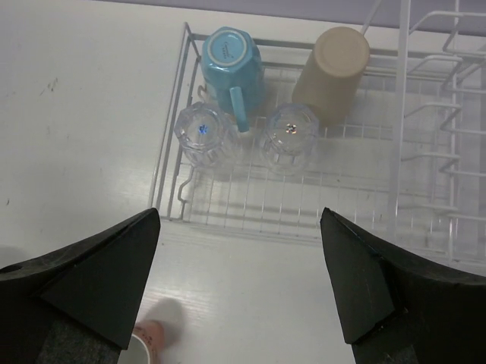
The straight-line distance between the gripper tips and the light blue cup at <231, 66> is 249 millimetres.
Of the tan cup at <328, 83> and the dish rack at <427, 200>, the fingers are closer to the tan cup.
